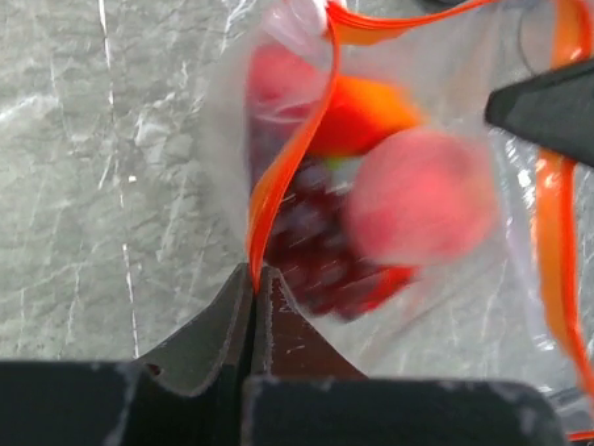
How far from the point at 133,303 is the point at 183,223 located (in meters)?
0.065

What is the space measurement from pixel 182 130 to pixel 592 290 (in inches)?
19.22

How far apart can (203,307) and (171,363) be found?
0.990 ft

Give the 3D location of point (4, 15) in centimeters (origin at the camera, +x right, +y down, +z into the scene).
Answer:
(-18.5, -13.1, 31.5)

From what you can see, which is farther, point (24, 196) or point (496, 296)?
point (496, 296)

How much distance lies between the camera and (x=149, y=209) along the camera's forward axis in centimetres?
35.6

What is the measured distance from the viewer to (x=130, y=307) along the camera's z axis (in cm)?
34.9

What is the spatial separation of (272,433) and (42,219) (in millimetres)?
335

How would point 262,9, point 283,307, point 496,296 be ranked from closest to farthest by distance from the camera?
point 283,307
point 262,9
point 496,296

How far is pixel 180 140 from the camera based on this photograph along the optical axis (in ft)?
1.204

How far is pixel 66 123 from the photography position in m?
0.331

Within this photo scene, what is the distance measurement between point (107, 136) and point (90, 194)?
0.041 meters

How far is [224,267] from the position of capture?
0.381m

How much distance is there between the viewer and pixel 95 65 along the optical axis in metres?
0.340

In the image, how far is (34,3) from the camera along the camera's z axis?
0.324 m

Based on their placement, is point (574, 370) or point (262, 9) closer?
point (262, 9)

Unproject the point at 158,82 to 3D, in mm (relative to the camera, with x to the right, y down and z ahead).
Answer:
(-98, -100, 360)

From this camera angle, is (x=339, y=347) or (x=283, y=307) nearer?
(x=283, y=307)

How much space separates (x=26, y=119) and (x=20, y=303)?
0.383 feet

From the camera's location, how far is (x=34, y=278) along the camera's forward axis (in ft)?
1.054

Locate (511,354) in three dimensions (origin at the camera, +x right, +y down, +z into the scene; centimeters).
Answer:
(21.5, 13.2, 52.1)

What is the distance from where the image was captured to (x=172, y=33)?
366mm

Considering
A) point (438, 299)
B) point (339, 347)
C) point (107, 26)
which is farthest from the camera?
point (438, 299)
